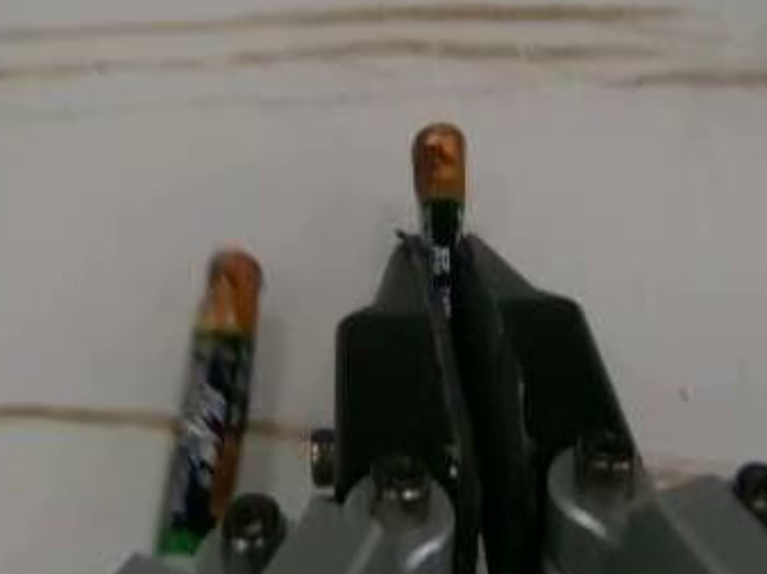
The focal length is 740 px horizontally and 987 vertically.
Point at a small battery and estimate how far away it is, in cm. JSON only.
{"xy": [221, 366], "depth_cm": 12.1}
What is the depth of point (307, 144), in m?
0.15
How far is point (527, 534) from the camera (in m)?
0.09
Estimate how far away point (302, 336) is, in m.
0.13
